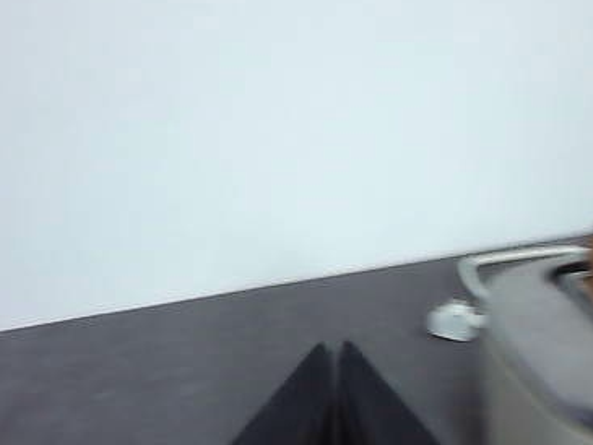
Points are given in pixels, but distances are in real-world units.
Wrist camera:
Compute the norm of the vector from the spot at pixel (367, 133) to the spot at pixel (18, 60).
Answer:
34.6 centimeters
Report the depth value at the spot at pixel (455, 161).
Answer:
79.7 centimeters
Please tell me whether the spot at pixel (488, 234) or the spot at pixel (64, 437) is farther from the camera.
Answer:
the spot at pixel (488, 234)
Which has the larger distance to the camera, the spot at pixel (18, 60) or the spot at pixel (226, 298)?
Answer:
the spot at pixel (226, 298)
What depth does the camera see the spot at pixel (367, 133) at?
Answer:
77.1 centimeters
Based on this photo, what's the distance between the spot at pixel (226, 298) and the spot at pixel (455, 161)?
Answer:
29.1 centimeters
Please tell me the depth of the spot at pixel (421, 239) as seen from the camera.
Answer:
82.7 centimeters
